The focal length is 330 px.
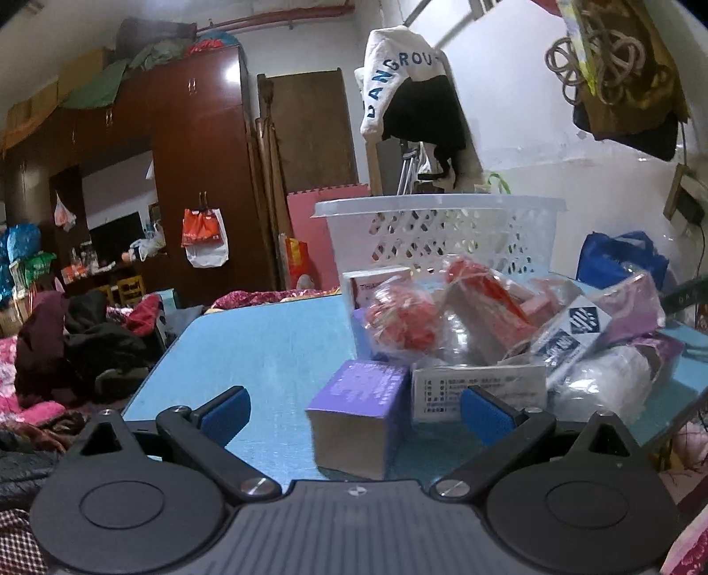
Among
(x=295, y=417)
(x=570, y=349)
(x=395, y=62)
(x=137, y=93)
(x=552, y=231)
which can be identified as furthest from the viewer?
(x=137, y=93)

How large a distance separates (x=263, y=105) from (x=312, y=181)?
2.839ft

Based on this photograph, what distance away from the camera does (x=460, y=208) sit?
27.8 cm

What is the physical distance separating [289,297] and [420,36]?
4.592 feet

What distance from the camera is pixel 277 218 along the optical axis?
256.2 centimetres

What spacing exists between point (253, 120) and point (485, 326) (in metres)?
2.880

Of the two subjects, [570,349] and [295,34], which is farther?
[295,34]

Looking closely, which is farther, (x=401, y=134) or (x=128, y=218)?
(x=128, y=218)

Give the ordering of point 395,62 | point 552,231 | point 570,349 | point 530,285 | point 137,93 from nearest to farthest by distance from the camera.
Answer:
point 570,349, point 530,285, point 552,231, point 395,62, point 137,93

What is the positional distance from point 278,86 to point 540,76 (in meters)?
2.480

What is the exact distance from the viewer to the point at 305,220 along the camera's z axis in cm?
271.3

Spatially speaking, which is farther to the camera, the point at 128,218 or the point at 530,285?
the point at 128,218

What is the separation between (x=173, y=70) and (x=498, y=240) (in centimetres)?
279.7

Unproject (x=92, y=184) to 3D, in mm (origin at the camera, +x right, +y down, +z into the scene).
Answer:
(-2545, -1269, 2249)

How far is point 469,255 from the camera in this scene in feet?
1.013

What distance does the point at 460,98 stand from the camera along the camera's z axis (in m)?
1.203

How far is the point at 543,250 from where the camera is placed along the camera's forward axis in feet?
1.040

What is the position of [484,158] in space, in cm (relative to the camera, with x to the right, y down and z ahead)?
(53.8, -65.0, 118.1)

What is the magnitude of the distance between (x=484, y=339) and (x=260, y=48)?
3.379 metres

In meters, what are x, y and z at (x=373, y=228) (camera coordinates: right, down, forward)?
(0.017, -0.079, 0.292)

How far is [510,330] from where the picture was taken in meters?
0.190

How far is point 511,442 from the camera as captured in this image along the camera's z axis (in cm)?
7.5

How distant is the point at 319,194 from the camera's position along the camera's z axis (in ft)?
8.799
